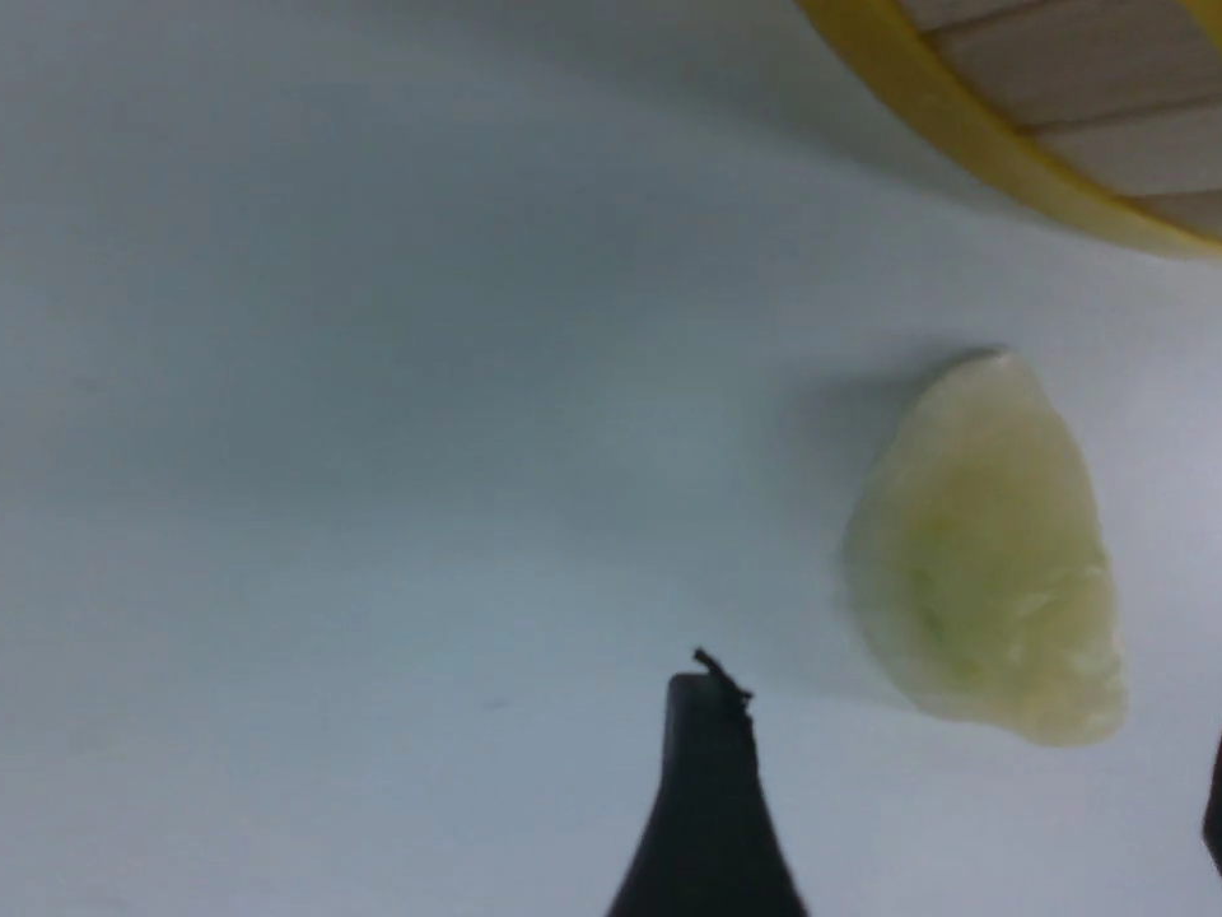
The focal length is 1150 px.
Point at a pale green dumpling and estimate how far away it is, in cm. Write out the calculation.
Location: (978, 575)
Opposite edges: (935, 383), (1012, 730)
Apparent size = √((1012 − 935)² + (730 − 383)²) = 355 px
Physical size ≈ 5.3 cm
Distance = focal length × physical size / apparent size = 1150 × 5.3 / 355 = 17.2 cm
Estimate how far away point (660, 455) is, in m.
0.157
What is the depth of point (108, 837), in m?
0.144
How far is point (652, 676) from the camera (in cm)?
16.2
